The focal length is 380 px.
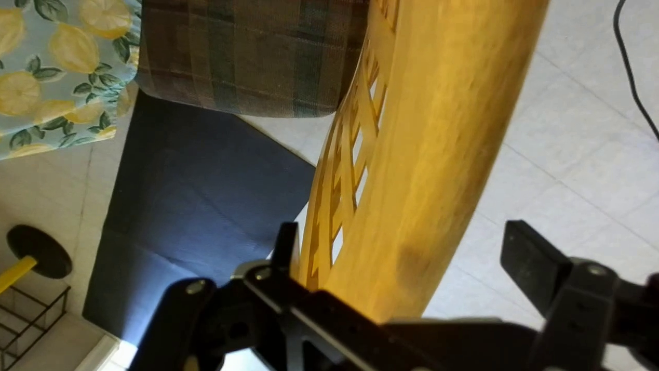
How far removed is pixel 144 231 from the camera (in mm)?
1757

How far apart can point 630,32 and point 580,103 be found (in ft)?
0.605

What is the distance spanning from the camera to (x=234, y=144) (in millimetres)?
1354

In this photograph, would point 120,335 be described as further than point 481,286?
Yes

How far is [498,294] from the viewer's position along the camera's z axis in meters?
1.430

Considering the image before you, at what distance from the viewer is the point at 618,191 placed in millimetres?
1102

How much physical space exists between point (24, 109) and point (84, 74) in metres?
0.114

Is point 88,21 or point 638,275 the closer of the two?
point 88,21

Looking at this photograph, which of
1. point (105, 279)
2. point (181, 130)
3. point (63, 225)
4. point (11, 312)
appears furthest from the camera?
point (11, 312)

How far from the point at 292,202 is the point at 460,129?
131.9 centimetres

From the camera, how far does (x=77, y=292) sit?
2228mm

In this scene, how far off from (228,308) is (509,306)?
1.580 meters

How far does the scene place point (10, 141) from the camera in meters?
0.703

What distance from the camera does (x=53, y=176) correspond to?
5.601 feet

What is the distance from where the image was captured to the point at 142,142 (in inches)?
57.51

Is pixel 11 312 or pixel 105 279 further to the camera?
pixel 11 312

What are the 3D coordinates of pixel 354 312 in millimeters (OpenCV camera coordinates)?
(6, 30, 90)

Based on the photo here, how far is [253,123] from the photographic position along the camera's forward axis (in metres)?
1.287

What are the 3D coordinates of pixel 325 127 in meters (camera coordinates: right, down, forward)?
(-0.012, -0.188, 1.224)

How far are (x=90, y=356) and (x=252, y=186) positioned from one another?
1.823 metres

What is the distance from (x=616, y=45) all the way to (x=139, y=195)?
1.705m

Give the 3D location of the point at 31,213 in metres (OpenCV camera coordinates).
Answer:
(-1.486, 0.139, 1.909)

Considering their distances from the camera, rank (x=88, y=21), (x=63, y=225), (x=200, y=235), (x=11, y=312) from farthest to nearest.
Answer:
(x=11, y=312) → (x=63, y=225) → (x=200, y=235) → (x=88, y=21)
